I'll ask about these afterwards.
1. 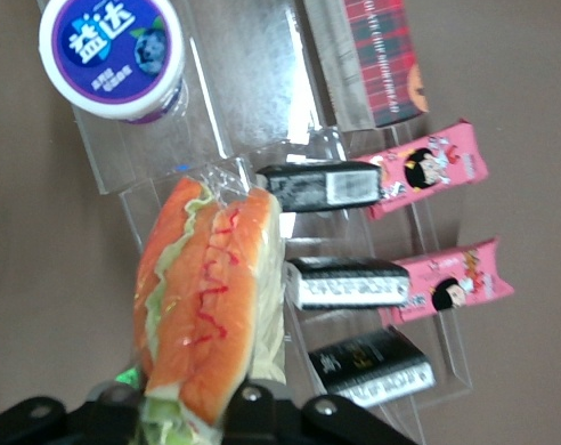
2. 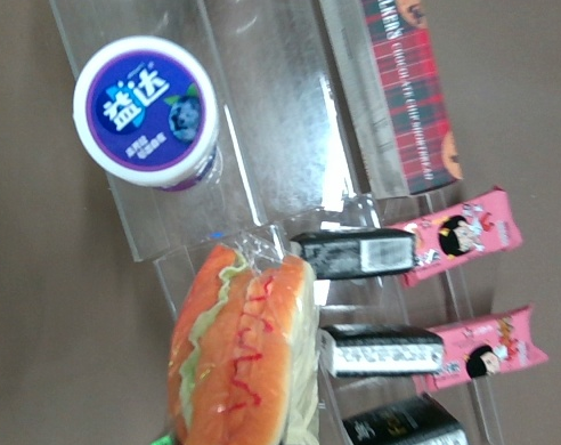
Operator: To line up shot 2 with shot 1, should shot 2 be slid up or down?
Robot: Up
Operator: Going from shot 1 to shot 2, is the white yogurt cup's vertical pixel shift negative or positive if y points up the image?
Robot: Negative
